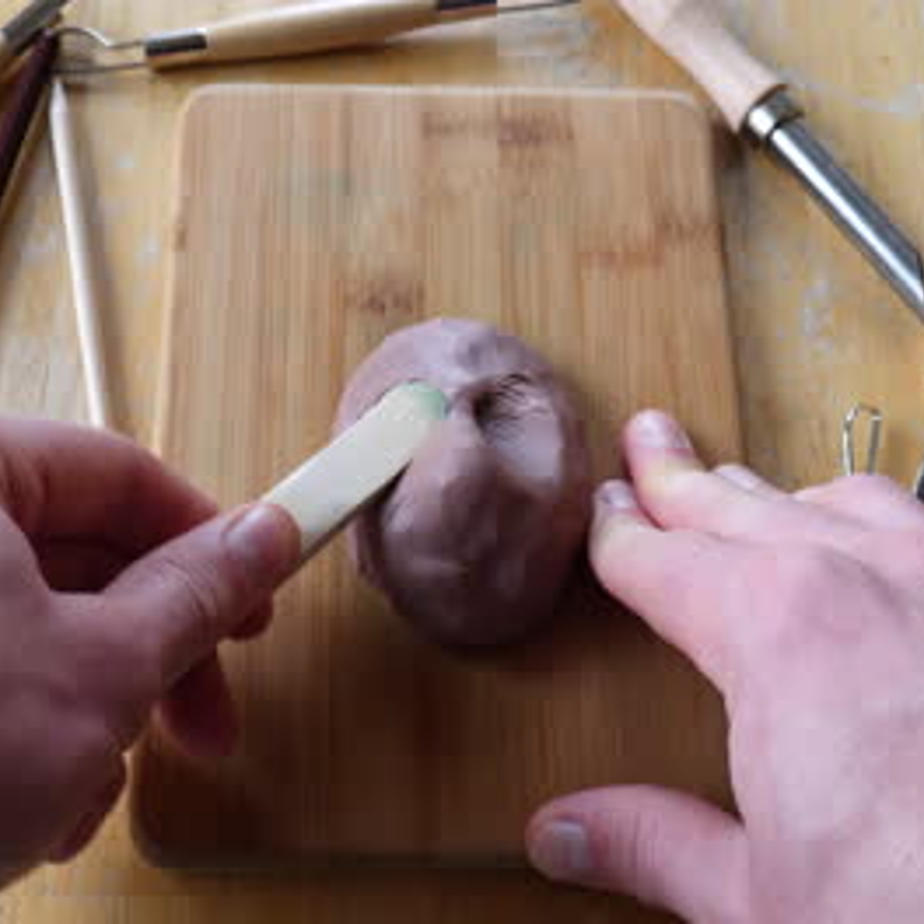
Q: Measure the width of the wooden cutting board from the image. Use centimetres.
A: Approximately 15.6 cm.
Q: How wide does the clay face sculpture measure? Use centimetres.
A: Approximately 7.8 cm.
